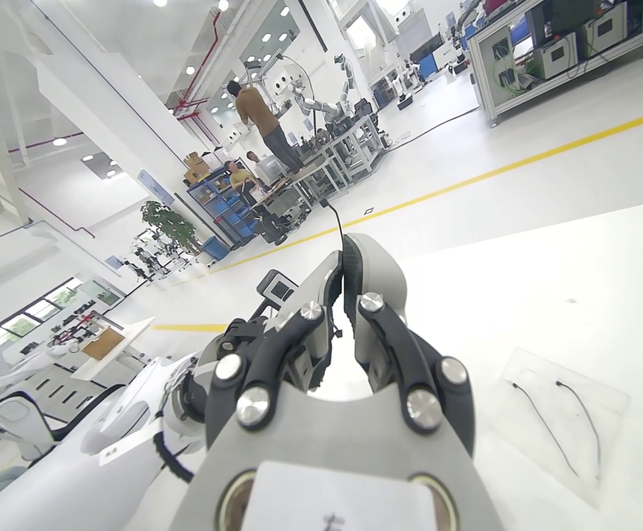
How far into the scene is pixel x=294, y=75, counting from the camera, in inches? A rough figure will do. roughly 146 in
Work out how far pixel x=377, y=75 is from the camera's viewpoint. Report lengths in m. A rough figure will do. roughly 5.38 m
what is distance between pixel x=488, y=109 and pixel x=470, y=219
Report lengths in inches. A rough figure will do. roughly 70 in
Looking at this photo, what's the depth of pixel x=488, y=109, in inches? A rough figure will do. roughly 100 in
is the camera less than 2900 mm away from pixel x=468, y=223 yes
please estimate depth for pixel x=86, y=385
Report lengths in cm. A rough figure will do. roughly 222 cm
